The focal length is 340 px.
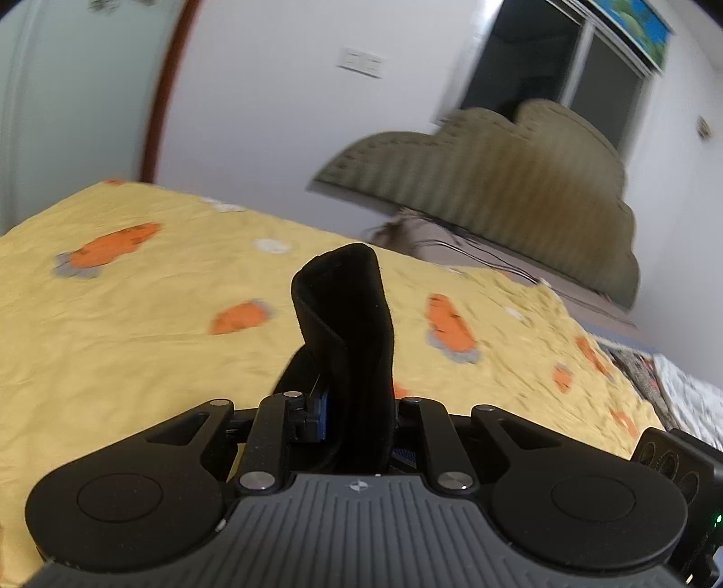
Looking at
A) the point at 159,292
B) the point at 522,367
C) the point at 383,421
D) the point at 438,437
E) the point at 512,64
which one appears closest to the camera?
the point at 438,437

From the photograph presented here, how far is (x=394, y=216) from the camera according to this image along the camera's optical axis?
138.6cm

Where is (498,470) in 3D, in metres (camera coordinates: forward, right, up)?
(0.069, 0.034, -0.040)

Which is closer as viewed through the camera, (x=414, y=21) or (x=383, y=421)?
(x=383, y=421)

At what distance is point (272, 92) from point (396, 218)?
71.0 cm

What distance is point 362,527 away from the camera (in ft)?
0.16

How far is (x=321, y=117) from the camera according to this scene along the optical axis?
3.792 feet

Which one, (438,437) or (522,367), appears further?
(522,367)

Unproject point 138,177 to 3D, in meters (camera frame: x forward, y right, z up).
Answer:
(1.138, -0.935, 0.535)

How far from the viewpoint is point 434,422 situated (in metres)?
0.09

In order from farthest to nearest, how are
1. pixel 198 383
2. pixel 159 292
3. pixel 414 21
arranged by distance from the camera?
pixel 414 21, pixel 159 292, pixel 198 383

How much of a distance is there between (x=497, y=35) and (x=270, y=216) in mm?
1319

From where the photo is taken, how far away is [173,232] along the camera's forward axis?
496mm

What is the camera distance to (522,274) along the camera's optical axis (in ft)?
3.84

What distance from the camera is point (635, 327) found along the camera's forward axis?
1.36 m

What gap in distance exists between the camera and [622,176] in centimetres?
127.9

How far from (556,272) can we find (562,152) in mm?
644

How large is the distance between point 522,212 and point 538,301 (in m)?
0.66

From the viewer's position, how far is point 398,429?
10.2 cm

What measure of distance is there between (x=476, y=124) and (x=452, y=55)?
321mm

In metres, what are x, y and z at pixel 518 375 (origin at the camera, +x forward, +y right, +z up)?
(0.501, 0.262, -0.117)

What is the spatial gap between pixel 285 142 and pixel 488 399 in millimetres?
1175
